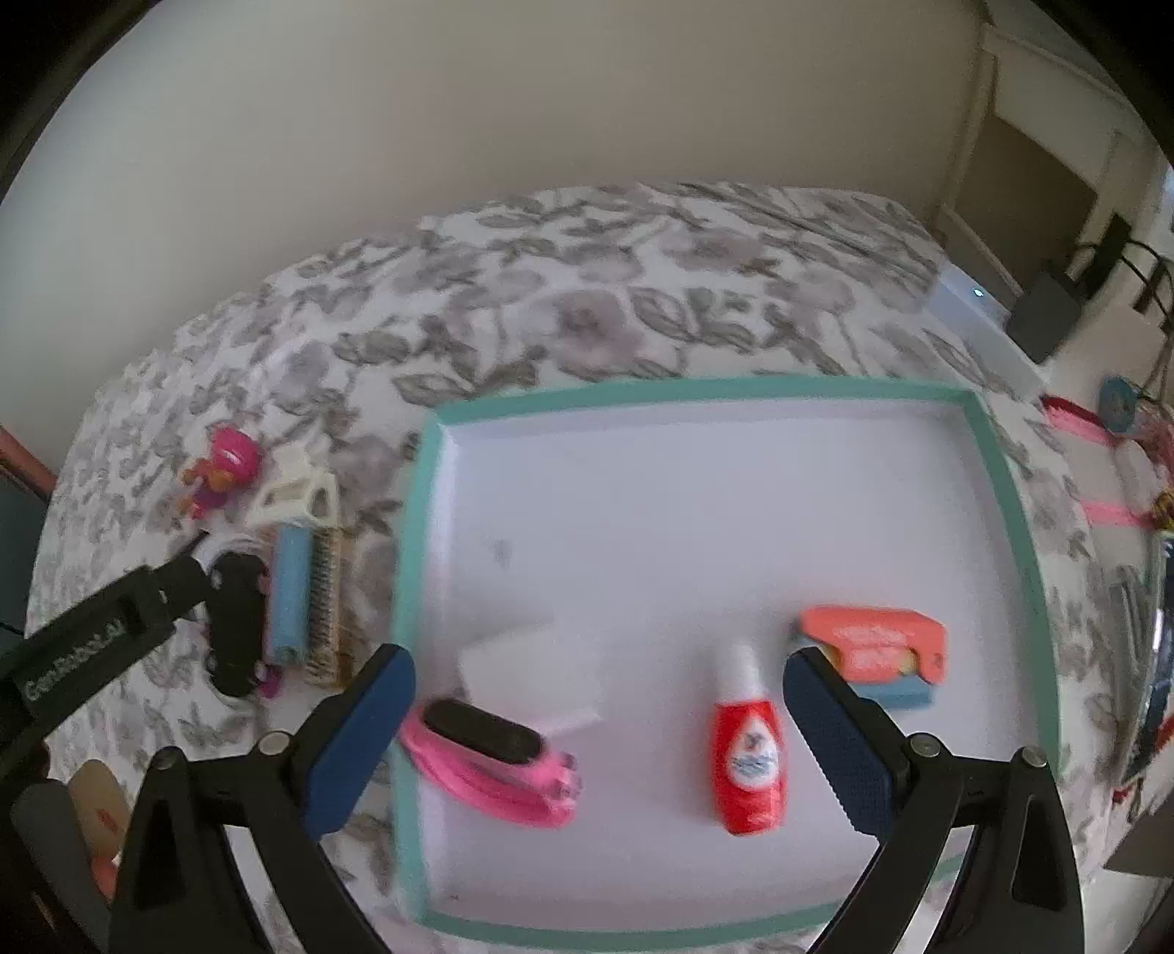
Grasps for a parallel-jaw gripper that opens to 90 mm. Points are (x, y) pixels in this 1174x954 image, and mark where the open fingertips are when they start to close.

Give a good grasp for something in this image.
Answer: [[680, 744], [801, 727]]

